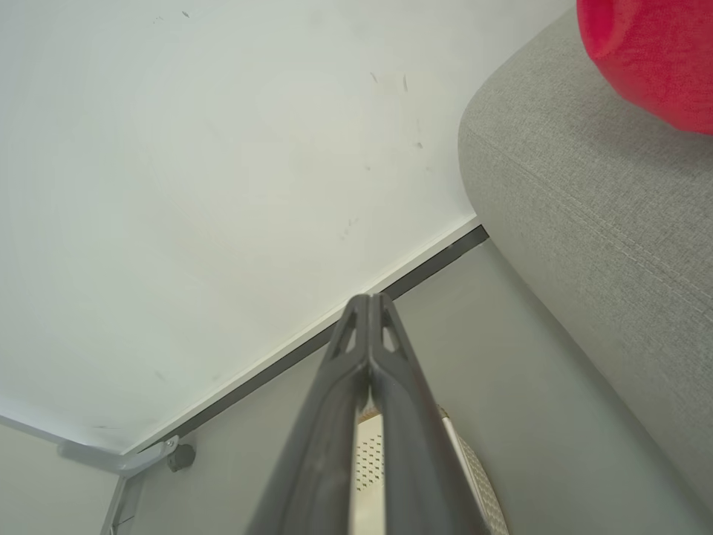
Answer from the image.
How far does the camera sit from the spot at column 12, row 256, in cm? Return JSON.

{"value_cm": 67.0}

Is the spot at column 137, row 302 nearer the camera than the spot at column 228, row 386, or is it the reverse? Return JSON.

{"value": "spot at column 137, row 302"}

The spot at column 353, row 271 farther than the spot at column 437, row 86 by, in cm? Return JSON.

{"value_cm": 18.5}

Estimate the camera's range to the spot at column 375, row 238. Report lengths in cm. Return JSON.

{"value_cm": 70.8}

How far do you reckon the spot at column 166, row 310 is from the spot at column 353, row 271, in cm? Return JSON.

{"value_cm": 38.7}

